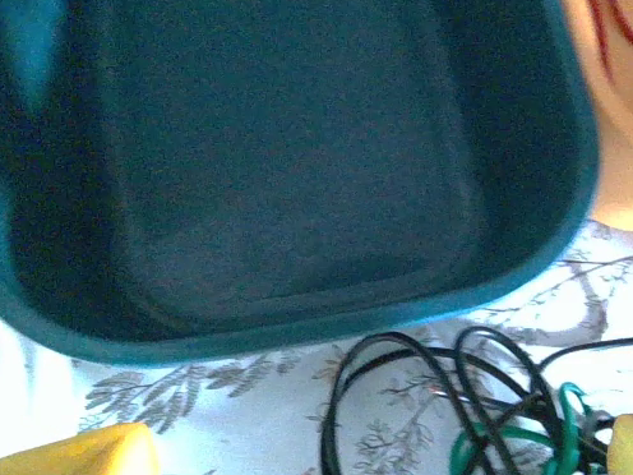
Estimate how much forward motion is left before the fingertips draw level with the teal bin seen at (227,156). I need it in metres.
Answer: 0.119 m
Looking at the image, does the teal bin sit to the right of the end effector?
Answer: nope
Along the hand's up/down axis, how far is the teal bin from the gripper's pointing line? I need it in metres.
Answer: up by 0.025 m
